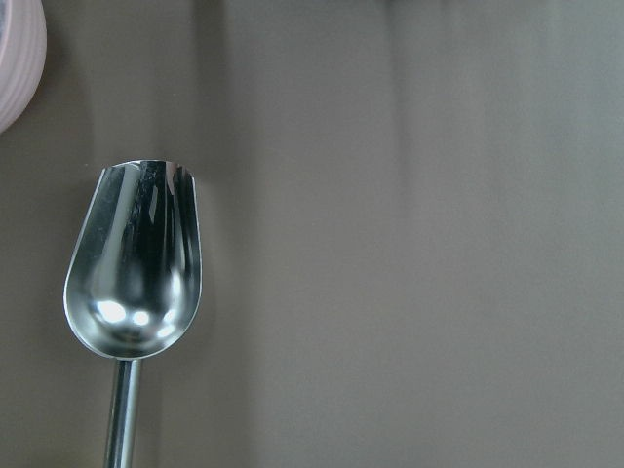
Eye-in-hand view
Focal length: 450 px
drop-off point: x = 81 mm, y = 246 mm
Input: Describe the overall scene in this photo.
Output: A shiny metal scoop lies on a plain grey surface at the left, with its handle running off the bottom edge. Part of a pale, pinkish round object shows in the upper left corner. The rest of the surface is mostly bare, with soft shadows and a dark shape at the top edge.
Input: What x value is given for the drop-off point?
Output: The x value given is 81 mm.
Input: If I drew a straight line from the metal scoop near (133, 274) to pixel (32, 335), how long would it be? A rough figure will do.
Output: roughly 0.12 m
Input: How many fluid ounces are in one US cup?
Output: 8 fluid ounces
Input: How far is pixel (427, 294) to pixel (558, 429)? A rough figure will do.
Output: roughly 0.15 m
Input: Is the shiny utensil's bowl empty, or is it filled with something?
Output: The bowl is empty.
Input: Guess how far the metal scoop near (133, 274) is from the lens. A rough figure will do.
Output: roughly 0.32 m
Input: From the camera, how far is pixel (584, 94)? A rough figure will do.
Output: roughly 0.35 m
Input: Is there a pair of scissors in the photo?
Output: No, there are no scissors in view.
